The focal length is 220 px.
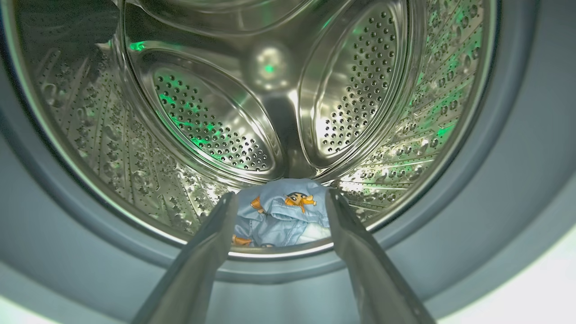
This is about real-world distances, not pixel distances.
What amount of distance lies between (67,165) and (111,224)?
0.175 ft

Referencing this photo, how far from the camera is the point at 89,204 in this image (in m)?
0.155

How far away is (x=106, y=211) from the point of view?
0.163 metres

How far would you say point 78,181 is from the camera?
0.156 meters

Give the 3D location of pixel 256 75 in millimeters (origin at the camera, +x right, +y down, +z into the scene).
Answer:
(-51, -131, 348)

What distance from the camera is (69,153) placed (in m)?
0.158

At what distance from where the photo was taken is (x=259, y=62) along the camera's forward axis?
1.111 feet

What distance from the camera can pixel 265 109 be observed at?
367 mm

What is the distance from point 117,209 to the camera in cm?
17.0

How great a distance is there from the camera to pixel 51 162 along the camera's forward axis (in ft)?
0.470

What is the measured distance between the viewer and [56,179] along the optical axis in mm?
141

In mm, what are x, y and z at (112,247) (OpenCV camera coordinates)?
(-125, 64, 152)

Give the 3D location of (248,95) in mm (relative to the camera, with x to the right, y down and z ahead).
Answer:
(-66, -103, 363)
